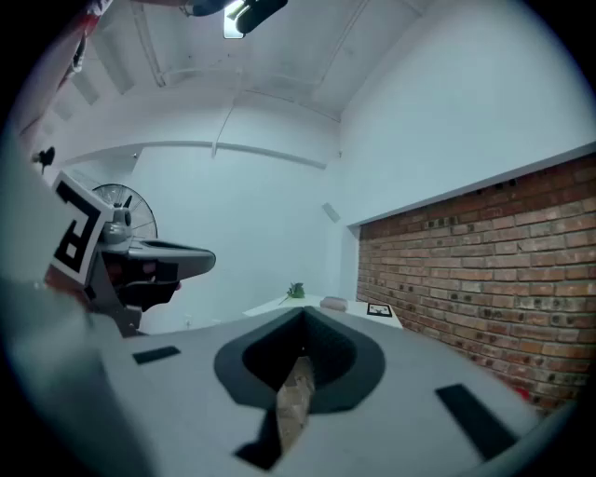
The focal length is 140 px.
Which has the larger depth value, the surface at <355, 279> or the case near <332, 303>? The surface at <355, 279>.
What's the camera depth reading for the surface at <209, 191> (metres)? About 1.19 meters.
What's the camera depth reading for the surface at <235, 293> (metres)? About 1.15 meters.
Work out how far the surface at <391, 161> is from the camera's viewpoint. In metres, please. About 0.86 meters.
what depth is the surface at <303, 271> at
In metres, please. About 1.35 meters.
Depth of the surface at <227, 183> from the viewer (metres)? About 1.25 meters.
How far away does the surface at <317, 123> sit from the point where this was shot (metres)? About 1.60 meters.
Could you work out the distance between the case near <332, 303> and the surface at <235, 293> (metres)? About 0.88 meters.
